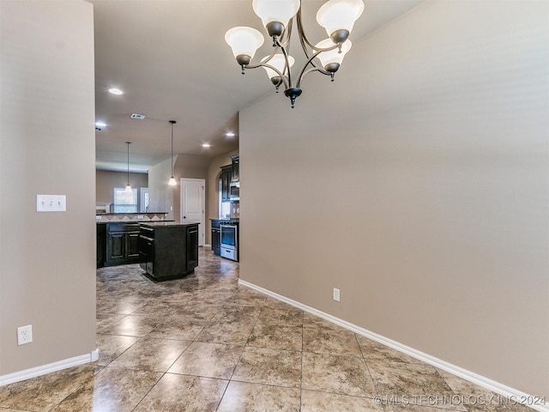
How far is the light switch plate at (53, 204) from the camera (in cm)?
184.2
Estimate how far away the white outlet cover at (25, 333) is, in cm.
176.6
